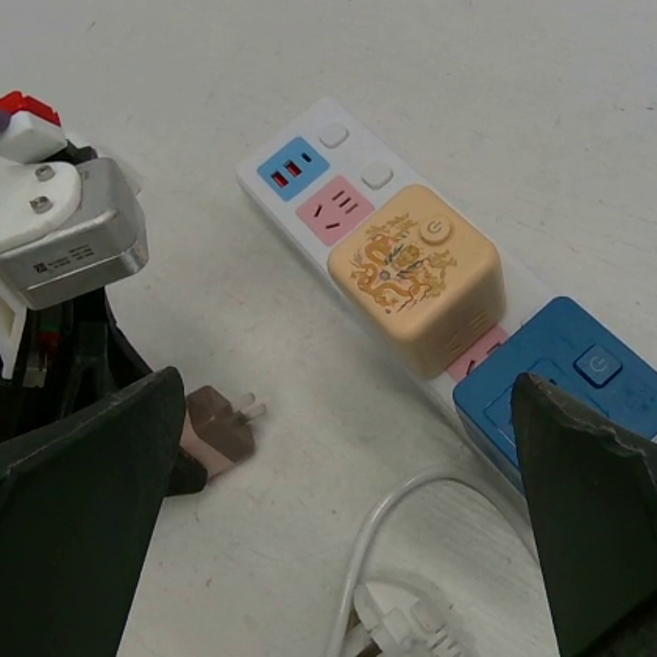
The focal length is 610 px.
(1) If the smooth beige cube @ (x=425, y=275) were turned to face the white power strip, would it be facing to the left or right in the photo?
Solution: left
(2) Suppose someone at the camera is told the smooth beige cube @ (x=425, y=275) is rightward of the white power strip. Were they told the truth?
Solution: yes
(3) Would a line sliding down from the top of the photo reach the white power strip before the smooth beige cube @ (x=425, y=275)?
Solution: yes
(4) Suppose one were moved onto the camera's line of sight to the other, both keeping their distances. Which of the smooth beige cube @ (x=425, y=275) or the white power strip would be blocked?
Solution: the white power strip
